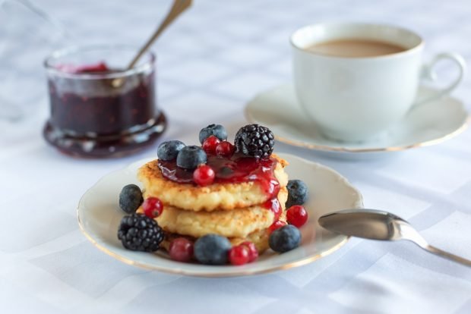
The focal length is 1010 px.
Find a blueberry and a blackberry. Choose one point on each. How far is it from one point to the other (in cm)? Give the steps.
Blueberry: at (212, 249), depth ≈ 48.8 cm
Blackberry: at (140, 233), depth ≈ 49.3 cm
Difference across the image ≈ 3.6 cm
Depth difference = 49.3 - 48.8 = 0.5 cm
Straight-line distance = √(difference across the image² + depth difference²) = √(3.6² + 0.5²) = 3.6 cm
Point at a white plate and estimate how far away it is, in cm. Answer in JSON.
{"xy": [310, 249], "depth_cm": 49.4}
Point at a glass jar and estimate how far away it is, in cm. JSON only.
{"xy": [101, 102], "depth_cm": 65.5}
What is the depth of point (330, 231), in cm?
51.4
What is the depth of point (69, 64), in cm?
69.6
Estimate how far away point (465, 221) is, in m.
0.56
